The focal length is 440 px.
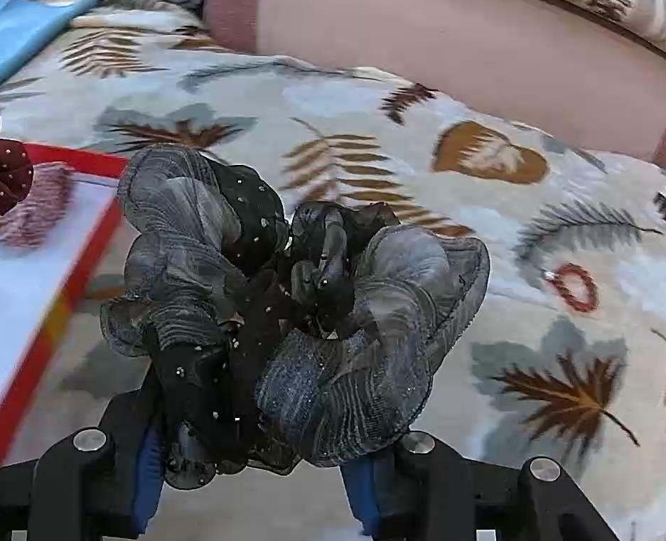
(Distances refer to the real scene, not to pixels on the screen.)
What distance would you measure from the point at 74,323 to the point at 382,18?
0.506 m

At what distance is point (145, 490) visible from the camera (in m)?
0.069

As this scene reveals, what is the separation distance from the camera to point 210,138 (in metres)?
0.366

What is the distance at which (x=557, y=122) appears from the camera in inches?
20.83

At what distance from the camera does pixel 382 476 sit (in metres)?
0.078

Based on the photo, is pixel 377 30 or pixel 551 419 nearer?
pixel 551 419

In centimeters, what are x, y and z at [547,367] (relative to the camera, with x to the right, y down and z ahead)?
(15.2, 6.7, 27.5)

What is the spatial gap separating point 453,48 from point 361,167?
27.4cm

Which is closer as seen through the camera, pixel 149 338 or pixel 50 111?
pixel 149 338

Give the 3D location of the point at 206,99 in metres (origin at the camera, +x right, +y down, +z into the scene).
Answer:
(-0.126, -0.176, 0.410)

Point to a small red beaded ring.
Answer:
(574, 286)

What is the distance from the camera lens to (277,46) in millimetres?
545

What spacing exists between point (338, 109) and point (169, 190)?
0.376 meters

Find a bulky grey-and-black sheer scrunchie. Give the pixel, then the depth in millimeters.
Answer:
[292,315], 90 millimeters

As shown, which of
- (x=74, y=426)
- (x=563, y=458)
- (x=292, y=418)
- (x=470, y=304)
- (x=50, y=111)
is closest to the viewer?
(x=292, y=418)

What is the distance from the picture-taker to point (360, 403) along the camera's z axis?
0.251 feet

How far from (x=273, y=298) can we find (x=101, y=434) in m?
0.046

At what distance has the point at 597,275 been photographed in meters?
0.340

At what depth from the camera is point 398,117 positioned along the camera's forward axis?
0.449 meters
